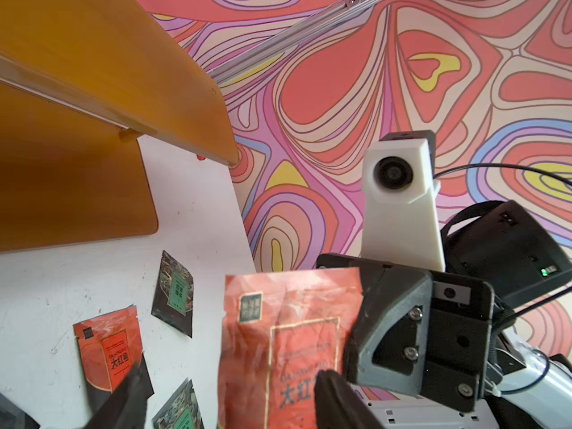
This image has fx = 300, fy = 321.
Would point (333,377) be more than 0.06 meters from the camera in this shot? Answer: yes
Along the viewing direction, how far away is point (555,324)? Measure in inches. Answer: Around 27.9 inches.
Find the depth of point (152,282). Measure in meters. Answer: Depth: 0.347 meters.
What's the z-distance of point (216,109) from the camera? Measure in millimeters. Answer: It's roughly 315 millimeters from the lens.
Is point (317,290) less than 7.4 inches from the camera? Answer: yes
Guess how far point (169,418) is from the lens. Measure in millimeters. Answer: Maybe 306 millimeters.
